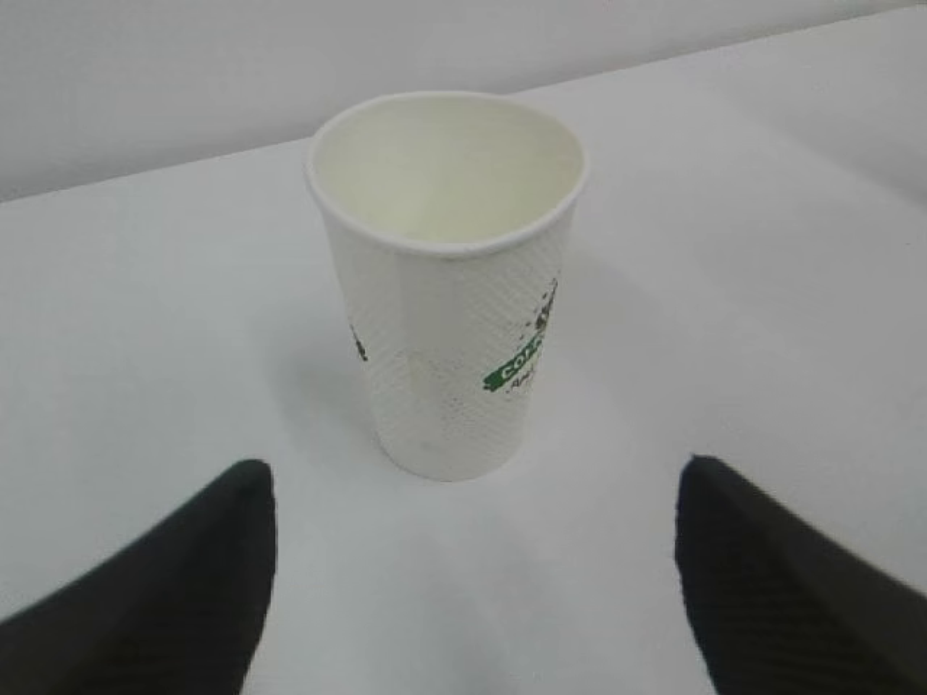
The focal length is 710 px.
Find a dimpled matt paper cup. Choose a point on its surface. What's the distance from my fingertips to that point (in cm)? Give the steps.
Where the fingertips would meet: pixel (480, 534), depth ≈ 12.0 cm
Dimpled matt paper cup: pixel (445, 191), depth ≈ 25.5 cm
Forward = object depth - fingertip depth = 25.5 - 12.0 = 13.5 cm
Right of the fingertips ≈ -0.9 cm
Down from the fingertips ≈ -8.3 cm
Straight-line distance = sqrt(forward^2 + right^2 + down^2) = sqrt(13.5^2 + (-0.9)^2 + (-8.3)^2) = 15.9 cm
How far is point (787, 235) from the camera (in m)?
0.373
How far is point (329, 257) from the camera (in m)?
0.359
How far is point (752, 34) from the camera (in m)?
0.629
